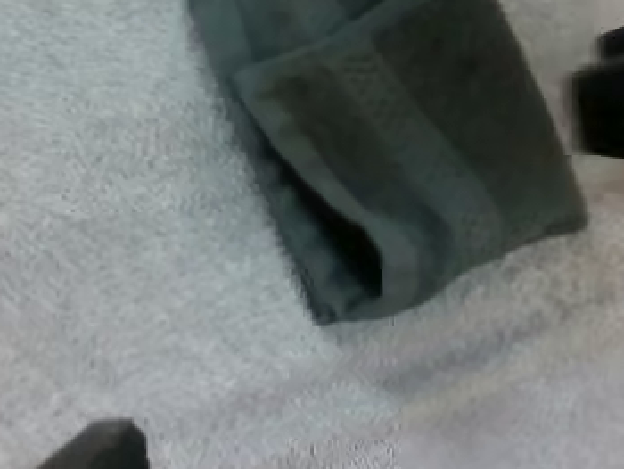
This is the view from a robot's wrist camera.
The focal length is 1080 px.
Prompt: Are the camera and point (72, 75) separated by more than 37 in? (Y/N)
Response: N

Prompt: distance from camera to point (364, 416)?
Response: 0.437 m

